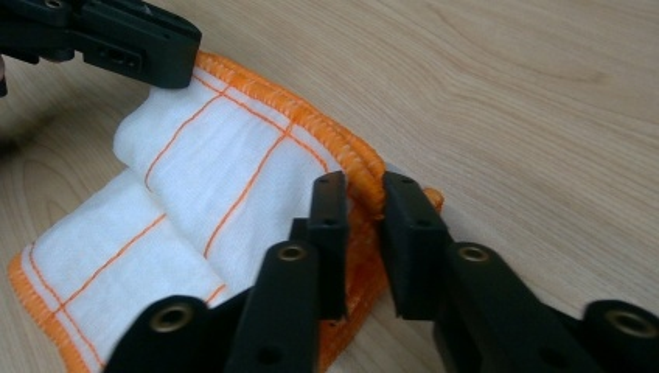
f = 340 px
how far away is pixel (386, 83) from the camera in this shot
about 17.5 cm
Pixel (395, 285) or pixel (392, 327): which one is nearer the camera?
pixel (395, 285)
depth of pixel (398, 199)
about 8.5 cm
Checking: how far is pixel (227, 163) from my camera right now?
about 12.4 cm
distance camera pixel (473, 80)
about 16.7 cm
